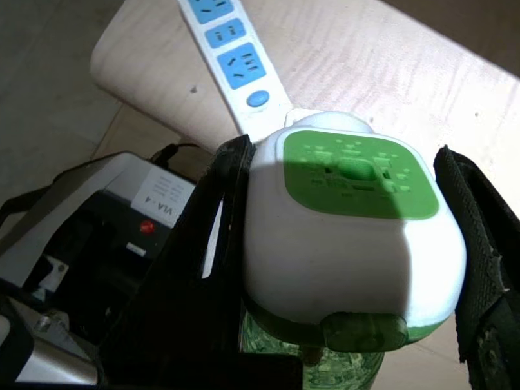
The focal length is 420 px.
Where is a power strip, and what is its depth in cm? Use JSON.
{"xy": [234, 53], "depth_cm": 37.4}
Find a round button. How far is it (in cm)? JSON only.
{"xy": [256, 99], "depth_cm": 36.7}
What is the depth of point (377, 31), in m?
0.418
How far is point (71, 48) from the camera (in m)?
1.208
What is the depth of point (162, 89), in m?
0.399
